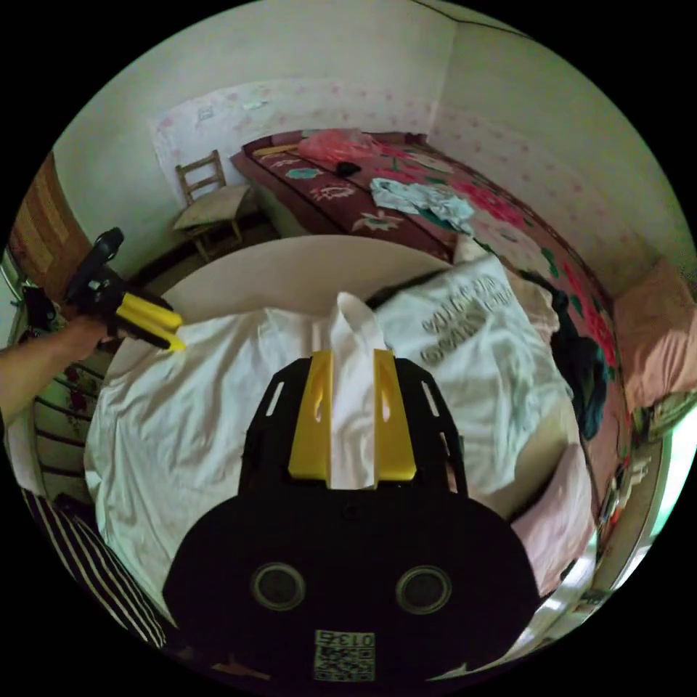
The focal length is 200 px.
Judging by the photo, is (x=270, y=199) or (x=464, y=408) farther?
(x=270, y=199)

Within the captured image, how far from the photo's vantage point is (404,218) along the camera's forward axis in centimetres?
58.6

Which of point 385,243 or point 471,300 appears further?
point 385,243

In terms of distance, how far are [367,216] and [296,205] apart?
357 millimetres

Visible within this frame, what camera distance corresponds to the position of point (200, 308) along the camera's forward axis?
1.134ft

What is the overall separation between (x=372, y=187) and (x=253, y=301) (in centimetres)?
68.8

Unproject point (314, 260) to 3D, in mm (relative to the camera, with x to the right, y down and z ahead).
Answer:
(-78, -204, 401)

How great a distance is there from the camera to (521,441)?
22.3 centimetres

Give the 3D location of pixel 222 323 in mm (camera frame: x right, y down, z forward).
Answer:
(-238, -61, 332)

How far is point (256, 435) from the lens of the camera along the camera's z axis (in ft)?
0.230

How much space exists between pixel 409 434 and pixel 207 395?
33.3cm

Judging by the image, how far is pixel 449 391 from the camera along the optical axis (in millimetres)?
255

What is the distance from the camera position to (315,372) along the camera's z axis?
99 mm

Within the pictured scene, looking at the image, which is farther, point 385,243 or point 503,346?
point 385,243

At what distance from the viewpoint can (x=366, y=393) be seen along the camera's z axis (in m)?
0.287

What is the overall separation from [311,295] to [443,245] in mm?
466

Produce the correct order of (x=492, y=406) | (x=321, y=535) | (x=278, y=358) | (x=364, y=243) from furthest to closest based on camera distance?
(x=364, y=243) → (x=278, y=358) → (x=492, y=406) → (x=321, y=535)

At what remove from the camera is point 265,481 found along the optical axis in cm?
5.6

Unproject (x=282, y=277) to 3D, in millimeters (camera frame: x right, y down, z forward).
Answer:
(-138, -158, 379)

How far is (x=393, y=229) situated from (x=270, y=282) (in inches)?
16.61

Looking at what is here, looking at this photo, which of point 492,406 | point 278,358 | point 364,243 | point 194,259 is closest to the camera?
point 492,406

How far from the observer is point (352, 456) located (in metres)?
0.266

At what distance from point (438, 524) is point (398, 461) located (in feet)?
0.082
